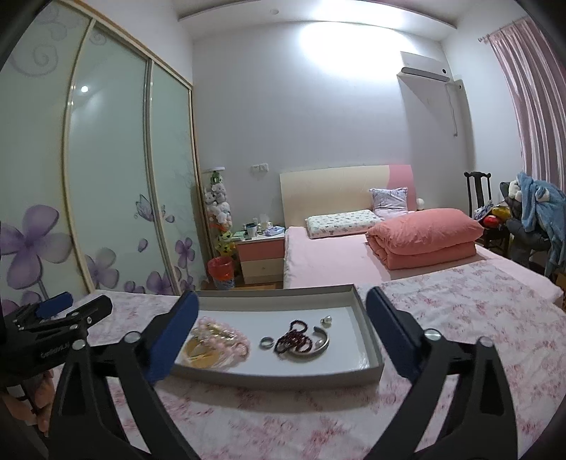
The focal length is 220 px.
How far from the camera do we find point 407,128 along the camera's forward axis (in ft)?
6.705

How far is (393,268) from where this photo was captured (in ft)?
3.618

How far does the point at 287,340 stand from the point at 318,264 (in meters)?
1.078

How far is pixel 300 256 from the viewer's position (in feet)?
4.961

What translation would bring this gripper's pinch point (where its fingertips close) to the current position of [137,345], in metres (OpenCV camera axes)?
(-0.056, 0.007, -0.069)

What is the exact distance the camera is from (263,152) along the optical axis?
7.203 ft

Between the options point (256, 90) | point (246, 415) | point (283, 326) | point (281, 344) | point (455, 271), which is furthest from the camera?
point (256, 90)

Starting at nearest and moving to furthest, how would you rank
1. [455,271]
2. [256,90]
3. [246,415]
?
[246,415]
[455,271]
[256,90]

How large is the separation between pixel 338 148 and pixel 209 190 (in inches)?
55.92

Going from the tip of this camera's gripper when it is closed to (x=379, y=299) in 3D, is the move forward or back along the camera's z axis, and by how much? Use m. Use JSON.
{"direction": "back", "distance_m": 0.032}

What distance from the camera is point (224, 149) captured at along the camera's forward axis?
7.226 ft

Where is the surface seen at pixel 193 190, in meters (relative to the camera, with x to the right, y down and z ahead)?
(-0.938, -0.416, 2.133)

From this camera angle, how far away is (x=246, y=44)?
1.900 metres

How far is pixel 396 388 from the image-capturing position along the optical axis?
0.586 ft

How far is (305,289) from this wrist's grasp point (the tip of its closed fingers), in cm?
28.6

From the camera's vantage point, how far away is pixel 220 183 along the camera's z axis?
210.5 centimetres

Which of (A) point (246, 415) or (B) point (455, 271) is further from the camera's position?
(B) point (455, 271)

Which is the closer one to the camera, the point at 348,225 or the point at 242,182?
the point at 348,225

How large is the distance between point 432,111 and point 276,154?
2091mm

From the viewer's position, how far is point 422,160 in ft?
6.911

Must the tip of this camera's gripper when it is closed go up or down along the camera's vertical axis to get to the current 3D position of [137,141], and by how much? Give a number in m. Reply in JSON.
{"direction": "up", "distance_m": 0.684}

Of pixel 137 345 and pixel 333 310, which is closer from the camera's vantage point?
pixel 137 345

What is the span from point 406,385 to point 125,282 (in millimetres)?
1416

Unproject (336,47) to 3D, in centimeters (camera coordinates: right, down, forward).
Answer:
(64.4, -216.9, 186.4)

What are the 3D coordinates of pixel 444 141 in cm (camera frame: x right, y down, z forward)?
(205.0, -112.5, 203.0)

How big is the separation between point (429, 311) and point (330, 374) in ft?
0.755

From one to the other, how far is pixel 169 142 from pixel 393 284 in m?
1.995
